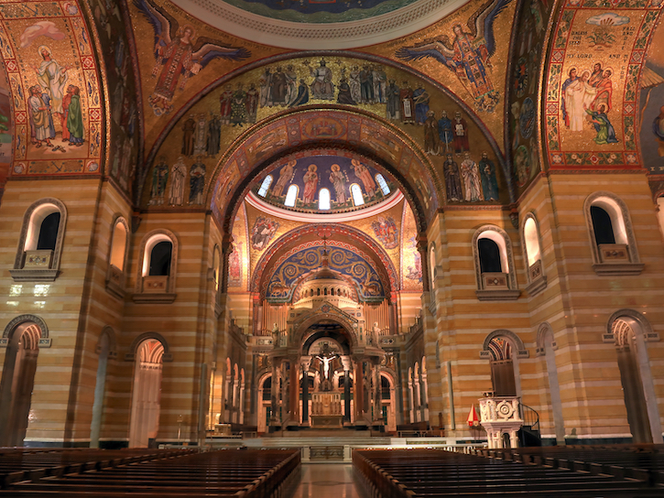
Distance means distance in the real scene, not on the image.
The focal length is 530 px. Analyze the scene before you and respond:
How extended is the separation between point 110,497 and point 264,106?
1902 cm

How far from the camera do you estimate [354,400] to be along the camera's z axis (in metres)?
29.2

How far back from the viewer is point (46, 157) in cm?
1669

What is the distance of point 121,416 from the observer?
1725 cm

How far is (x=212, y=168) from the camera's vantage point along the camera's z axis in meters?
19.8

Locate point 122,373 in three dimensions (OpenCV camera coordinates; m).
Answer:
(-7.10, 4.23, 17.70)

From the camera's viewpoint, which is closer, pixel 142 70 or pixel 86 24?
pixel 86 24

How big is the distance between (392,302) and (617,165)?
63.7 ft

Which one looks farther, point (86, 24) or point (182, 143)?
point (182, 143)

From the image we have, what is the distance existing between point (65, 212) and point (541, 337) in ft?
51.8

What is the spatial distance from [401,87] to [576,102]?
644 centimetres

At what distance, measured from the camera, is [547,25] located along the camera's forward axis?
15770 millimetres

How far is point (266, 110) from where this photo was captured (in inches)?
808

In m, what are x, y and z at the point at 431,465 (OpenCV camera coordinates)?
(1.16, 2.52, 6.13)

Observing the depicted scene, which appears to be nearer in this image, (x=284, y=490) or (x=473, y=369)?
(x=284, y=490)

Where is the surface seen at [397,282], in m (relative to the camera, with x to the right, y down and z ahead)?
(4.26, 2.16, 34.02)

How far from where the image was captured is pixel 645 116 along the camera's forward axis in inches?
709

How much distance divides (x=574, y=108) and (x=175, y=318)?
49.2 feet

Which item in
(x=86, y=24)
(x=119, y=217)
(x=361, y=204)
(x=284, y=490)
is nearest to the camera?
(x=284, y=490)

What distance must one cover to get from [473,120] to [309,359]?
18.5 meters

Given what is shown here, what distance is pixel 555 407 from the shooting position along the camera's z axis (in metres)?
16.6

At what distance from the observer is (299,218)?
110 ft

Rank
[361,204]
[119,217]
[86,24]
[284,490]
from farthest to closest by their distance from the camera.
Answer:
[361,204], [119,217], [86,24], [284,490]
